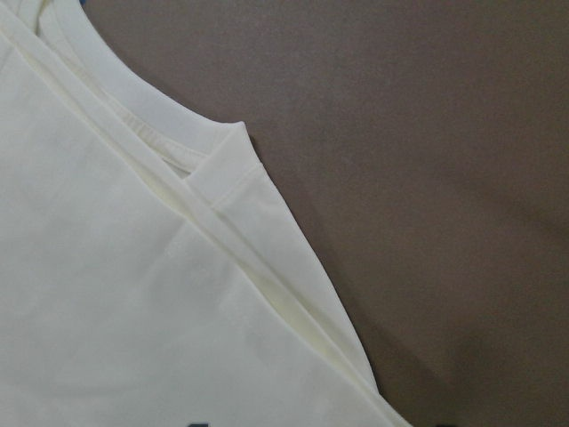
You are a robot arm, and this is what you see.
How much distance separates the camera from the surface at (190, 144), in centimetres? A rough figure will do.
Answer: The camera is 20 centimetres from the surface at (190, 144).
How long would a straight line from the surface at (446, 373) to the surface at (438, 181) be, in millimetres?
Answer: About 75 millimetres, straight-line.
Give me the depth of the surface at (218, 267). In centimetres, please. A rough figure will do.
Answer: It's about 19 centimetres away.
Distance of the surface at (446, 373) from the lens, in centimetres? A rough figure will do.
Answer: 16 centimetres from the camera.
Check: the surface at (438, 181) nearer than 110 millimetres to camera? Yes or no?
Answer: no
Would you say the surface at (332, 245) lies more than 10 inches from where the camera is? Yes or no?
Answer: no
